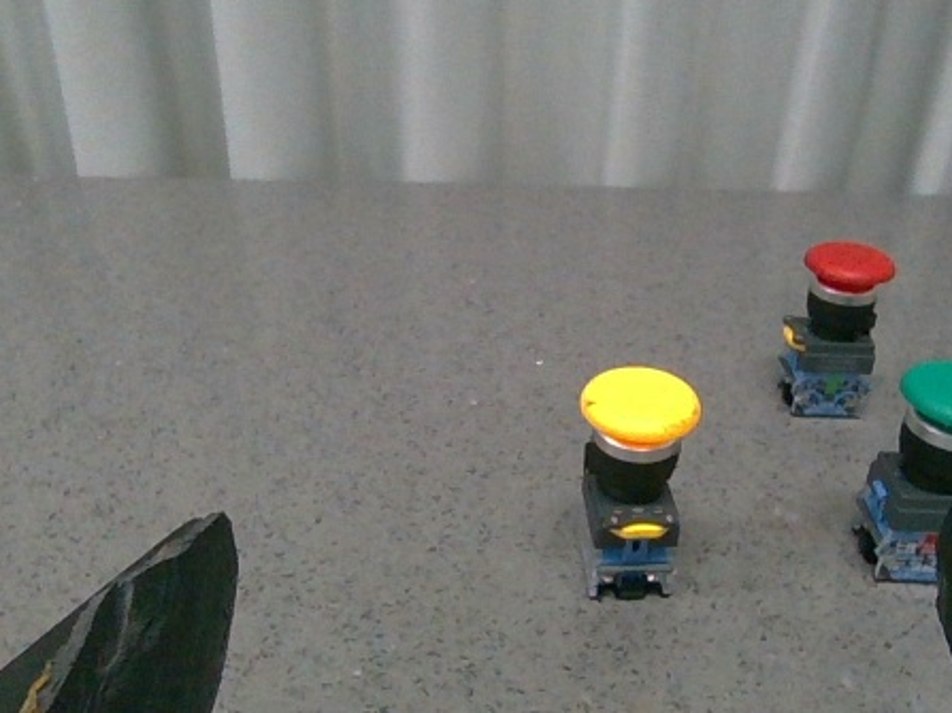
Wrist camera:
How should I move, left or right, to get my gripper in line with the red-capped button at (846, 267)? Right.
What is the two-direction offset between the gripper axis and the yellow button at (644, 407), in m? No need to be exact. Right: 0.04 metres, down: 0.08 metres.
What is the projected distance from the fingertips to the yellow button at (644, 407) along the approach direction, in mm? Approx. 147 millimetres.
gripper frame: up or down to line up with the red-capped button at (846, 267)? Down.
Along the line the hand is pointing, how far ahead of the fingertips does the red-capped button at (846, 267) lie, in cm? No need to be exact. Approx. 25 centimetres.
